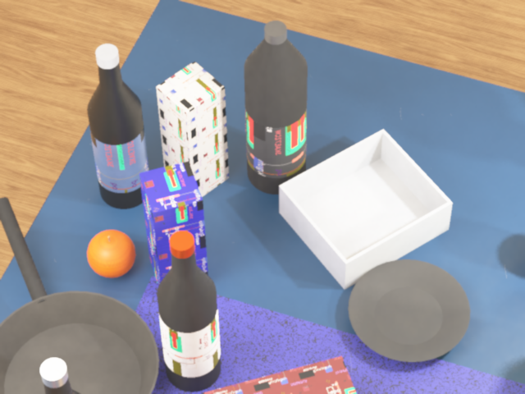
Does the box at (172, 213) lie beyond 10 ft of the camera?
No.
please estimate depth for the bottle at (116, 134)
7.1 ft.
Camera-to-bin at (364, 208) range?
7.5 ft.
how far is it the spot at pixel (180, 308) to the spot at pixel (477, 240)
1.7 ft.
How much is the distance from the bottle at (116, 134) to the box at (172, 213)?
0.6 ft.
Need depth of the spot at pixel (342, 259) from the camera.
7.1 ft.
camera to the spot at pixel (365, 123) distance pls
7.8 ft.
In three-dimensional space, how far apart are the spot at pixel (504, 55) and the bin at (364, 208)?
3.6 ft.
